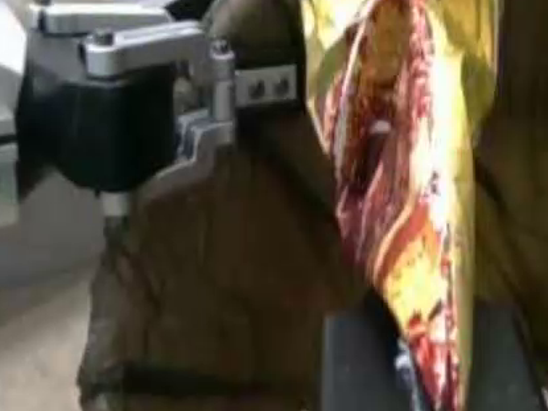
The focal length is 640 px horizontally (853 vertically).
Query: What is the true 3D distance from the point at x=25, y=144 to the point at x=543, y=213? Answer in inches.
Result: 9 in
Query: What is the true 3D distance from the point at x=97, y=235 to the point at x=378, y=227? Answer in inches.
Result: 35 in
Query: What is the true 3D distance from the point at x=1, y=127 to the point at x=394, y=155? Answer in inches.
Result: 4 in
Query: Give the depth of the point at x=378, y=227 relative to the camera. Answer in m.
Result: 0.12 m
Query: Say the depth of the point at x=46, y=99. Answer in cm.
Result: 18 cm
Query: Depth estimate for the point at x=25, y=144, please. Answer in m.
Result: 0.19 m
